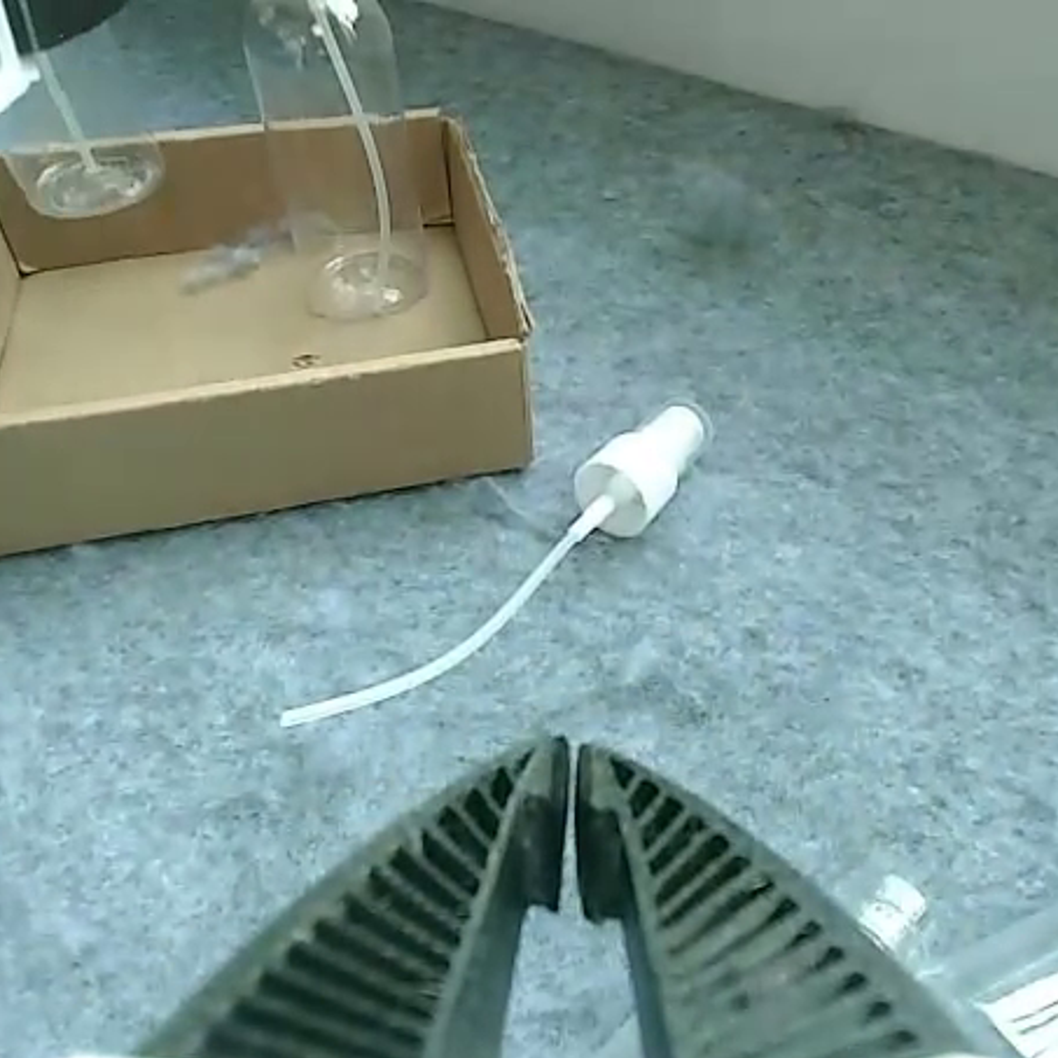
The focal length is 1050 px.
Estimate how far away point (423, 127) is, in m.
0.36
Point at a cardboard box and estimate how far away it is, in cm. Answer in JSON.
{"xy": [71, 321], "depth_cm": 33.9}
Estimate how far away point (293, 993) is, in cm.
8.5
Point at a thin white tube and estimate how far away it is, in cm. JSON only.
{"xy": [594, 514], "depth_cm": 26.3}
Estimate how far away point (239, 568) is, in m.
0.27
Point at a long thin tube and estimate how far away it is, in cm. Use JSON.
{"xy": [356, 103], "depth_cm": 30.0}
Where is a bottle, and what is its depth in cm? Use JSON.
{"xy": [321, 57], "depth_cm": 29.1}
